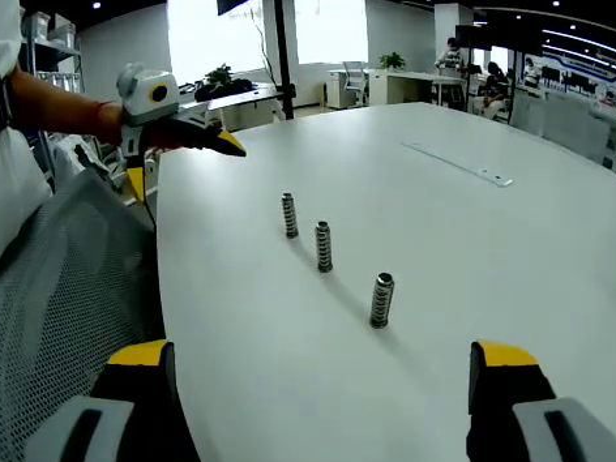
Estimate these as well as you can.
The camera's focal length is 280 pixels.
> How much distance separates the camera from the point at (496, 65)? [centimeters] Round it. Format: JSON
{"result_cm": 277}
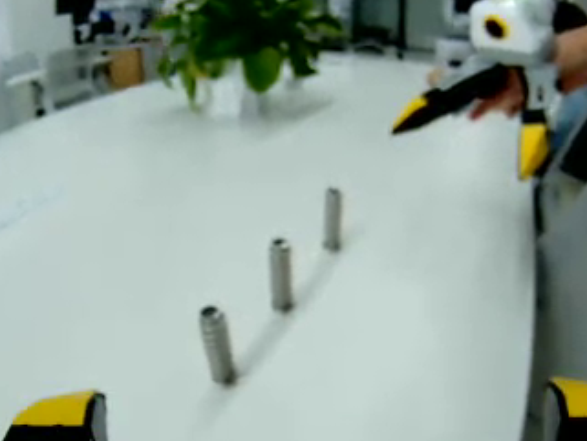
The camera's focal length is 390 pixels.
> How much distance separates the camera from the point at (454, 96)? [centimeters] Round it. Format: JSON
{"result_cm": 34}
